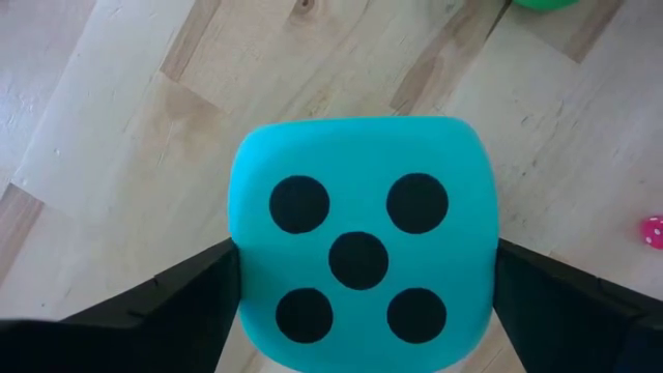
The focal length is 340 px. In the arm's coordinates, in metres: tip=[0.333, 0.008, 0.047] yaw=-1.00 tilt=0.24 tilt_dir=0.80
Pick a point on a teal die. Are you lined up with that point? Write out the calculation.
Teal die: pixel (362, 268)
Where the gripper would land: (365, 248)
Gap right in the image ~ -0.002 m
Gap up in the image ~ -0.003 m
Image right, in the arm's axes = (cos(yaw), sin(yaw)) = (cos(-1.00), sin(-1.00)) = (0.540, -0.841)
Image up, in the arm's axes = (-sin(yaw), cos(yaw)) = (0.841, 0.540)
Move = gap right * image right + gap up * image up = -0.002 * (0.540, -0.841) + (-0.003) * (0.841, 0.540) = (-0.004, 0.000) m
Goal = tip + move = (0.333, 0.008) + (-0.004, 0.000) = (0.329, 0.008) m
Distance to move = sqrt((-0.004)**2 + 0.000**2) = 0.004 m
Lined up (within 0.02 m)? 0.004 < 0.02, so yes
